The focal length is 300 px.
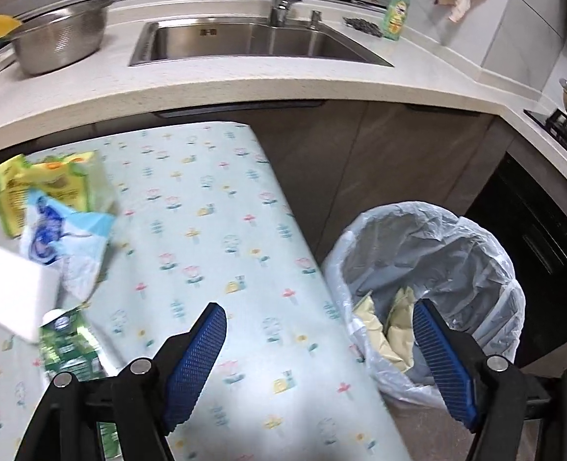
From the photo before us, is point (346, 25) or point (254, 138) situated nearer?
point (254, 138)

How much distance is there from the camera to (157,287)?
0.259 meters

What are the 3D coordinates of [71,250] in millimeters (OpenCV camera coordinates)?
(-193, 19, 224)

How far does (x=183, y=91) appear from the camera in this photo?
40.3 centimetres

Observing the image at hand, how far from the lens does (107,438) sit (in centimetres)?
14.1

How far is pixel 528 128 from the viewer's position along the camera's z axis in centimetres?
60.3

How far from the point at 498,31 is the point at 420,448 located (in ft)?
4.540

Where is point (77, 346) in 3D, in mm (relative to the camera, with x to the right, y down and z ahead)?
(-156, 86, 174)

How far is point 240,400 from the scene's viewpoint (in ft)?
0.674

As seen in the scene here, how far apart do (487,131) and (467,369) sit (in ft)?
3.213

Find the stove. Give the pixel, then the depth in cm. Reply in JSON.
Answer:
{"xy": [564, 131], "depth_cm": 65.1}

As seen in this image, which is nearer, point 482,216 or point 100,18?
point 100,18

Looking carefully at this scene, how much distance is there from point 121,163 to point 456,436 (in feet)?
4.053

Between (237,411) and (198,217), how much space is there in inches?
7.92

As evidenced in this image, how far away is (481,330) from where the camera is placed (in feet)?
1.046

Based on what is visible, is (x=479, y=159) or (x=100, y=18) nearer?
(x=100, y=18)

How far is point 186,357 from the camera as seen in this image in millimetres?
83

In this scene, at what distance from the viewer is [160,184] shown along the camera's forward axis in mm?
344
